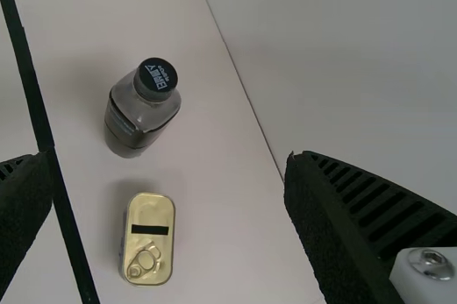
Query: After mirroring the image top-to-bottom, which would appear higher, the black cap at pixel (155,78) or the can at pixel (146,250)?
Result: the can
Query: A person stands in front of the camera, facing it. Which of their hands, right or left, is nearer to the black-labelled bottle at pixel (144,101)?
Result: right
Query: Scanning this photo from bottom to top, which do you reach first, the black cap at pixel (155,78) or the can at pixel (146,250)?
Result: the can
